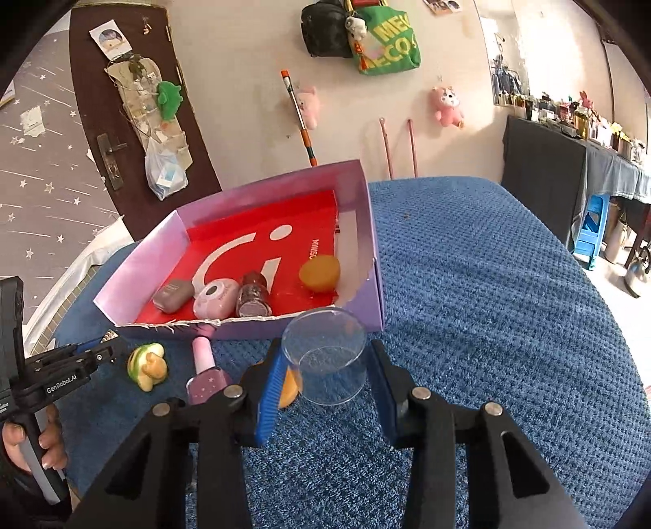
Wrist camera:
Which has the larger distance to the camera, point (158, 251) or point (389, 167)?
Point (389, 167)
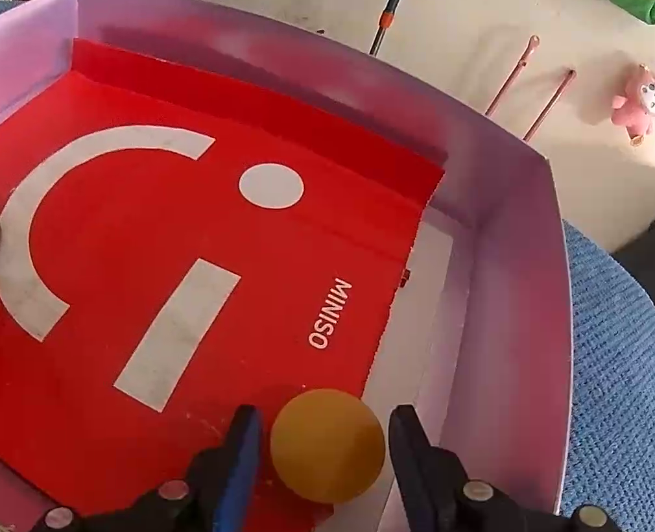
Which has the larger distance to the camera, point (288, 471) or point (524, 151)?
Point (524, 151)
